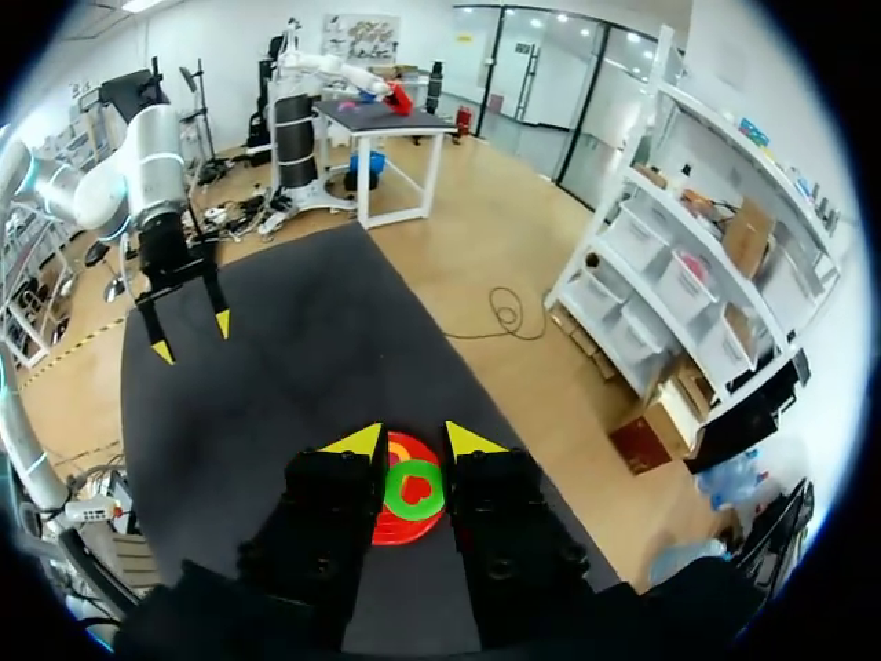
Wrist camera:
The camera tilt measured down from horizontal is 54°.
